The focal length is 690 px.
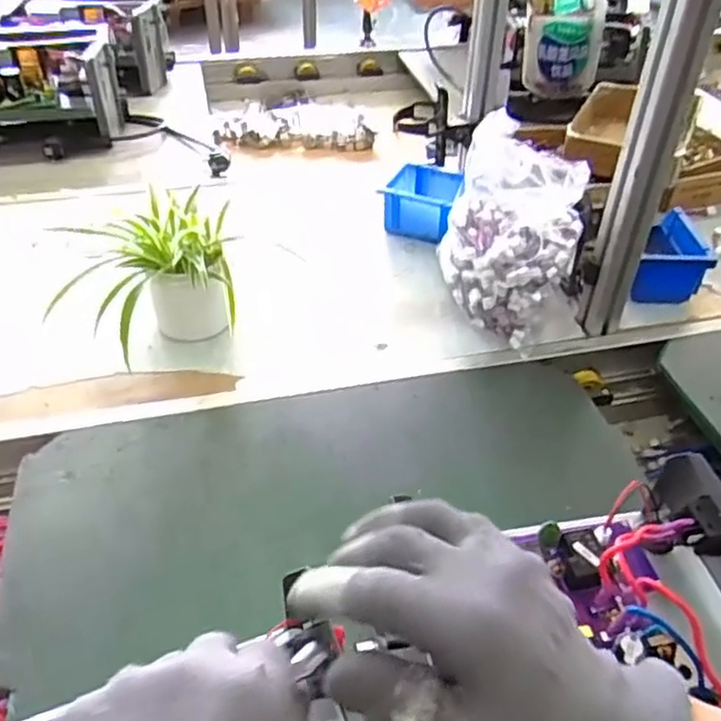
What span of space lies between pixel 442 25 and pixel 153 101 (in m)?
0.89

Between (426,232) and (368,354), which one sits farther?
(426,232)

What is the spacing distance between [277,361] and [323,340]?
0.07 metres

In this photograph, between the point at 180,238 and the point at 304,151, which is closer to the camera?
the point at 180,238

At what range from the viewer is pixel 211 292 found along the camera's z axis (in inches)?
31.08

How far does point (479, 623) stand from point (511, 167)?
2.141 feet

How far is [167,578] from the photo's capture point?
0.60 m

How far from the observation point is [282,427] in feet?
2.33

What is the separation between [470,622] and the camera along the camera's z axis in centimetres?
26.4

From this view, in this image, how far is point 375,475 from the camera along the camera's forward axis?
676 millimetres

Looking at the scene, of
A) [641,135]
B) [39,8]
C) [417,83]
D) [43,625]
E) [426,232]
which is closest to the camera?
[43,625]

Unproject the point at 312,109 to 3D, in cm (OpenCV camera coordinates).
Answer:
(-10.2, -53.5, 147.1)

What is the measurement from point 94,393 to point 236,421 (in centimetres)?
16.9

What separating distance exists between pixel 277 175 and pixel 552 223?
650mm

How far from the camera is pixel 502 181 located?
822 millimetres

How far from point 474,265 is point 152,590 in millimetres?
481

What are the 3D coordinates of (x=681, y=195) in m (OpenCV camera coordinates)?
(0.505, -0.260, 1.078)

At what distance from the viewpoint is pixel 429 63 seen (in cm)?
159.0

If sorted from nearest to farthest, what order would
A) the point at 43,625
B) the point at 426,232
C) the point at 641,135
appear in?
1. the point at 43,625
2. the point at 641,135
3. the point at 426,232

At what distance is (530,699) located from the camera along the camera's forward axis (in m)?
0.26

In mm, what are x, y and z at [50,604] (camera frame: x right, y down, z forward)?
(-252, 197, 570)

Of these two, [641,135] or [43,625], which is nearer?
[43,625]

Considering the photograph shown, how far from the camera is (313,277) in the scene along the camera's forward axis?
35.46 inches
